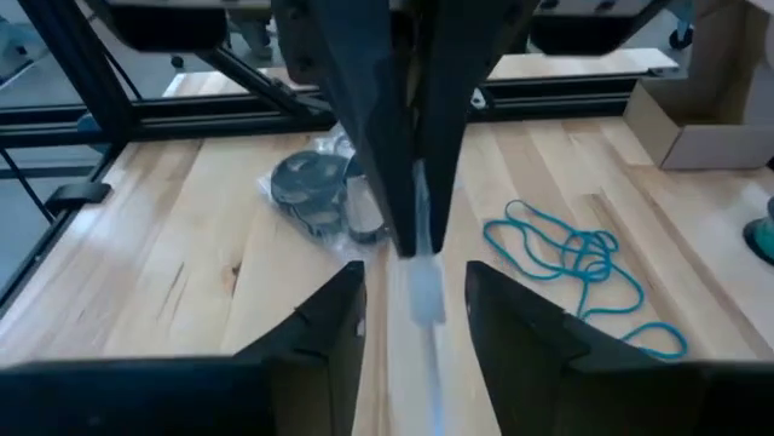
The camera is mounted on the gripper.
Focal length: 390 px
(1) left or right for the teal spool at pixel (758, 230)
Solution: Right.
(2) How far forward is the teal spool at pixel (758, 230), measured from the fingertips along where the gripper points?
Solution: Approx. 0.216 meters.
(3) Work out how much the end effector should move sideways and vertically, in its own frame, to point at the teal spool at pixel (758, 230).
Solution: 0.312 meters to the right, 0.075 meters down.
